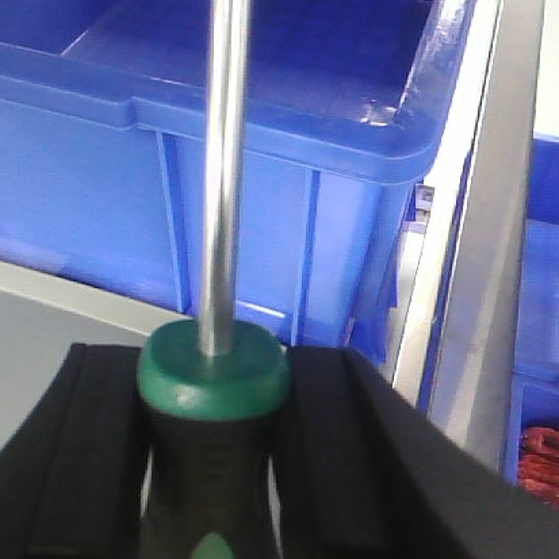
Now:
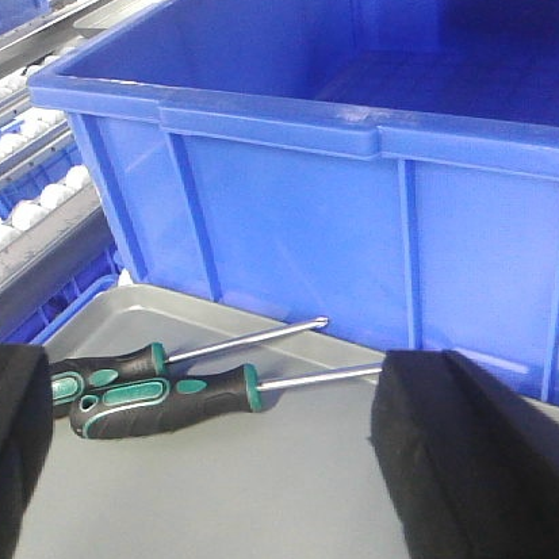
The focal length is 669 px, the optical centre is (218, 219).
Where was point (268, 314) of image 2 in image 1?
[42, 267]
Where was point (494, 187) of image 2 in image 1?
[247, 162]
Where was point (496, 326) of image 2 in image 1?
[253, 283]
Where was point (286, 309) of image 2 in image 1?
[60, 260]
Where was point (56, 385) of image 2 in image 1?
out of view
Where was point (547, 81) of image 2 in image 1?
[329, 12]
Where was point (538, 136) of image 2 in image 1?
[283, 119]
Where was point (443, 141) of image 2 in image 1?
[196, 119]
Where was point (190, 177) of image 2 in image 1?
out of view
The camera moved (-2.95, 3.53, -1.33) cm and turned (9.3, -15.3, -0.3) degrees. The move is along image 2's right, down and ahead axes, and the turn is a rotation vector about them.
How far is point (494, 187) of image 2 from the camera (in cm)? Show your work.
In image 1: (247, 162)
Lens distortion: small
Without the rotation = (247, 162) rotated by (-9.3, 15.3, 0.3) degrees = (433, 272)
Disparity in y = 272 - 187 = 85 px
Pixels from centre = 272 - 219 = 53 px
Depth = (focal length * move down - pixels from centre * move ahead) / disparity = (669 * 3.53 - 53 * (-1.33)) / 85 = (2361.57 - (-70.49)) / 85 = 2432.06 / 85 = 28.6 cm
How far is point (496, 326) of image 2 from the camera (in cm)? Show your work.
In image 1: (253, 283)
Lens distortion: small
Without the rotation = (253, 283) rotated by (-9.3, 15.3, 0.3) degrees = (443, 403)
Disparity in y = 403 - 326 = 77 px
Pixels from centre = 403 - 219 = 184 px
Depth = (focal length * move down - pixels from centre * move ahead) / disparity = (669 * 3.53 - 184 * (-1.33)) / 77 = (2361.57 - (-244.72)) / 77 = 2606.29 / 77 = 33.8 cm
